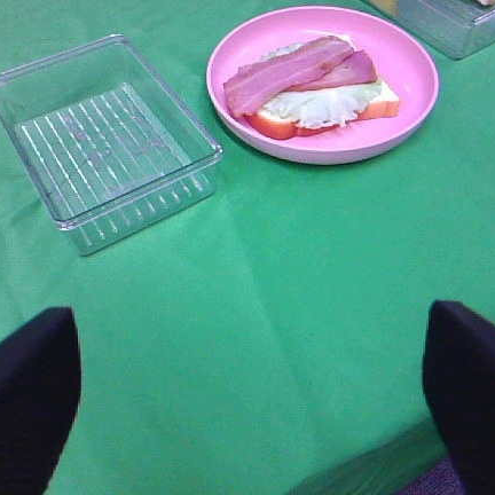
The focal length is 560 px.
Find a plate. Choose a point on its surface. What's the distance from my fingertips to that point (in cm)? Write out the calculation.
Where the fingertips would meet: at (249, 343), depth ≈ 12.1 cm
Plate: at (403, 62), depth ≈ 54.9 cm
Forward = object depth - fingertip depth = 54.9 - 12.1 = 42.8 cm
Right of the fingertips ≈ 14.9 cm
Down from the fingertips ≈ -16.0 cm
Distance = √(forward² + right² + down²) = √(42.8² + 14.9² + (-16.0)²) = 48.1 cm
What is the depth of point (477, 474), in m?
0.099
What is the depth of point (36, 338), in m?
0.100
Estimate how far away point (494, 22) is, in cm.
56.5
